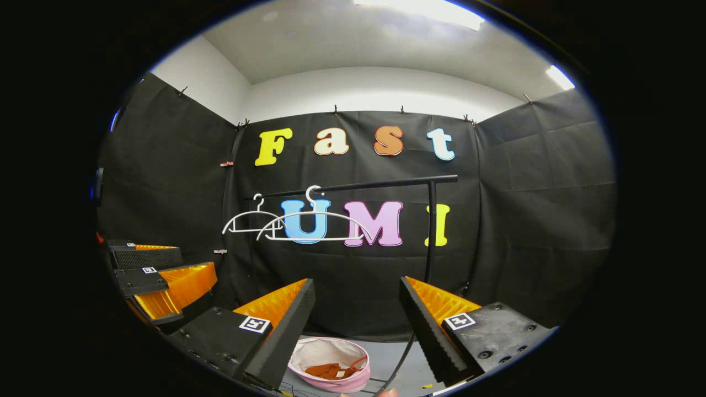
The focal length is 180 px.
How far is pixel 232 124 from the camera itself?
1.08m

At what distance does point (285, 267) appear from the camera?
1033mm

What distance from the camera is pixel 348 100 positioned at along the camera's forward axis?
124.0 centimetres

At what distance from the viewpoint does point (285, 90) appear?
4.099 feet

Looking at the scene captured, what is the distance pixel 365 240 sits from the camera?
1.05 m

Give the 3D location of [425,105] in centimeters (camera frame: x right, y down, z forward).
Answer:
(60.5, -94.4, 120.4)

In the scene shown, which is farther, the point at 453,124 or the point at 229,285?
the point at 453,124

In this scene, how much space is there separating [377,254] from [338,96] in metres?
1.43

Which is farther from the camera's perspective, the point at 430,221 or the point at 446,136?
the point at 446,136

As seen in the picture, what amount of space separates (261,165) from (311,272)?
0.90m

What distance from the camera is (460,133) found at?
3.557 feet

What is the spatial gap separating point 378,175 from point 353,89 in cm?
95.5

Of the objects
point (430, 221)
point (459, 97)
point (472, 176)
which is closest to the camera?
point (430, 221)

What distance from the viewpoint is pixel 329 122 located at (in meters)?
1.18

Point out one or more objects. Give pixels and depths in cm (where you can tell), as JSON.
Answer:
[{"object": "black rail", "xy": [364, 185], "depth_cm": 47.3}, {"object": "orange-brown garment", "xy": [326, 371]}, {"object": "grey floor", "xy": [386, 358]}]

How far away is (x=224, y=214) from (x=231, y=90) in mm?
1337

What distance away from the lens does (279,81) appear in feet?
4.17

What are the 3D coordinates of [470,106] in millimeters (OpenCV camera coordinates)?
(1116, -1051, 1186)
